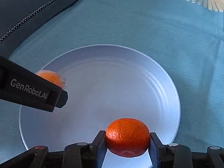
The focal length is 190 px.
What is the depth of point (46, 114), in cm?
21.7
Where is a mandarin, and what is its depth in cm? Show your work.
Pixel: (127, 139)
Opposite edges: (105, 138), (150, 138)
Size in pixels = 150 - 105 = 45 px
Actual size: about 3.0 cm
Distance from the camera = focal length * actual size / size in pixels = 190 * 3.0 / 45 = 12.7 cm
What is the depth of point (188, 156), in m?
0.083
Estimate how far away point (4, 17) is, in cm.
25.0
